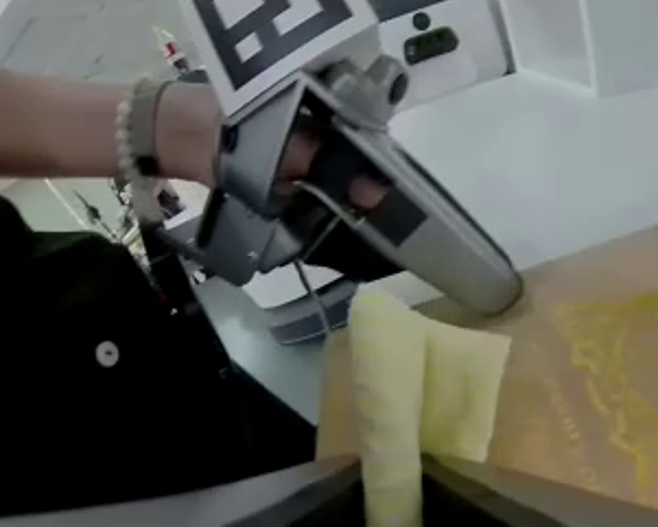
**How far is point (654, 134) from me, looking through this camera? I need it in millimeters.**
Roughly 237 millimeters.

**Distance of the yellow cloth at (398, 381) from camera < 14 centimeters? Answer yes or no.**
Yes.

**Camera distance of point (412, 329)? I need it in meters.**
Roughly 0.095 meters.

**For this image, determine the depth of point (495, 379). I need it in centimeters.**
Roughly 9.8 centimeters.

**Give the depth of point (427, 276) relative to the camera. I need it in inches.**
Roughly 5.2 inches.

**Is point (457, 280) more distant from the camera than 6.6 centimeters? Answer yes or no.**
Yes.

